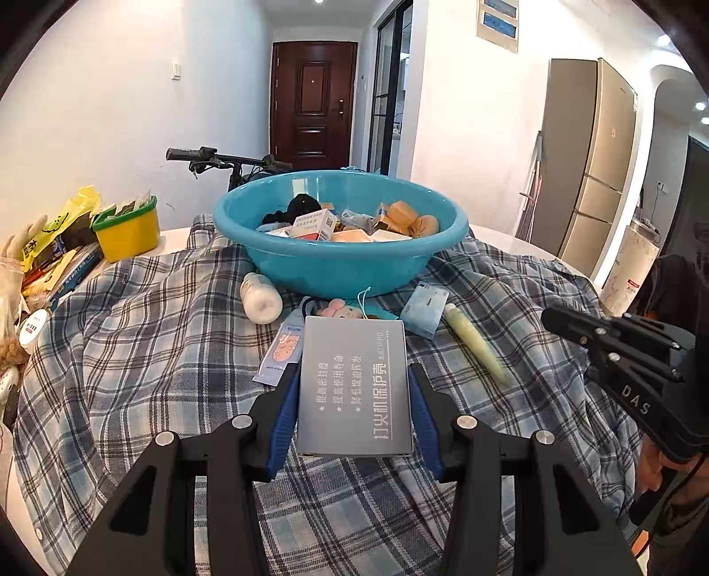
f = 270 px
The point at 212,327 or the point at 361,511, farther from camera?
The point at 212,327 sits farther back.
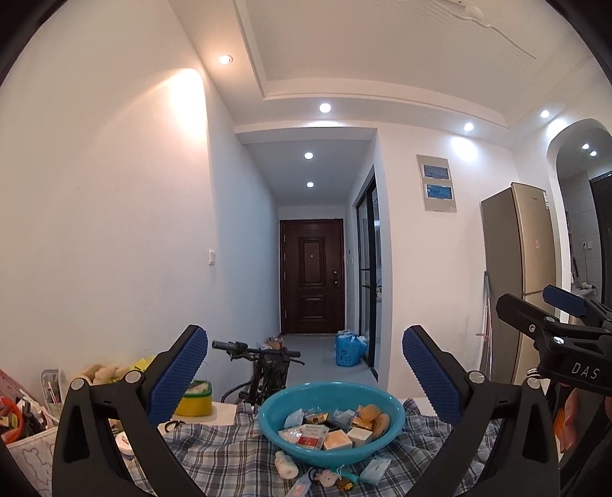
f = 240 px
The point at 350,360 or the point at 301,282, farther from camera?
The point at 301,282 sits farther back.
